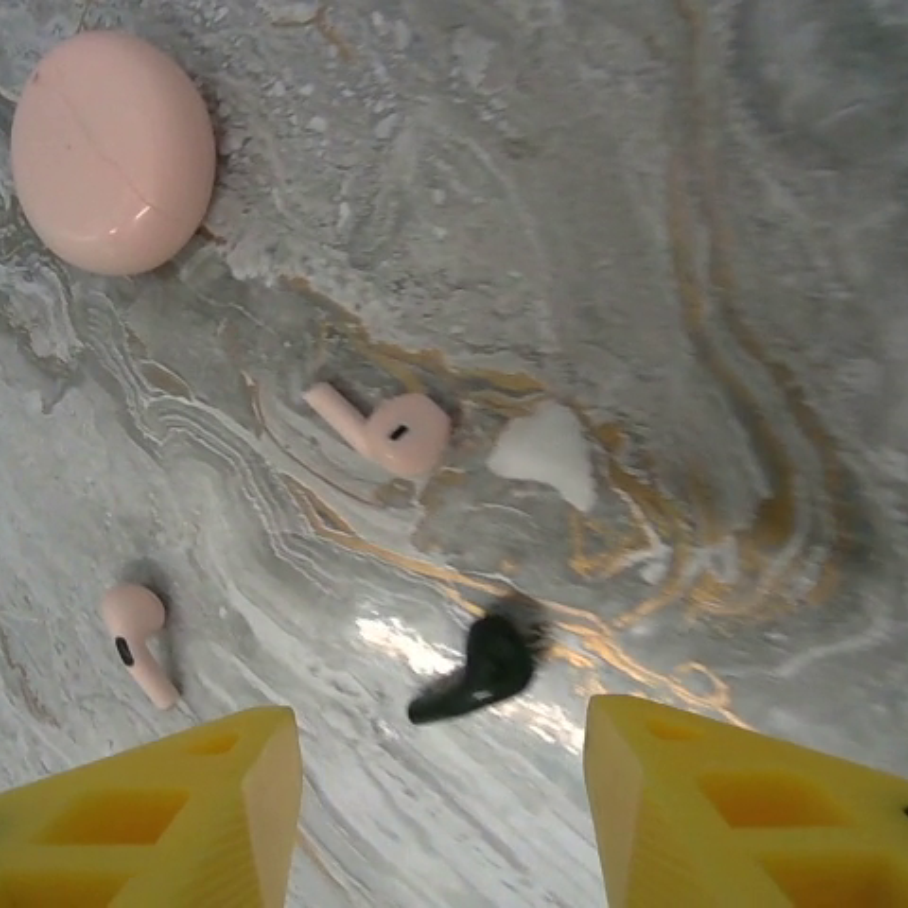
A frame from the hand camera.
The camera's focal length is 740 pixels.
Question: Is the 4 cm opening of the gripper too small for the small white fragment? (Y/N)
Answer: N

Question: Regarding the picture, is the closed pink case at (114, 152) down or up from the small white fragment?
Answer: up

Question: For the closed pink case at (114, 152), the stationary target, which direction must the small white fragment be moved horizontally in the image?
Answer: left

Question: For moving the closed pink case at (114, 152) to the black earbud, state the direction in the image: up or down.
Answer: down

Question: Compared with the black earbud, is the closed pink case at (114, 152) further right or left in the photo?
Answer: left

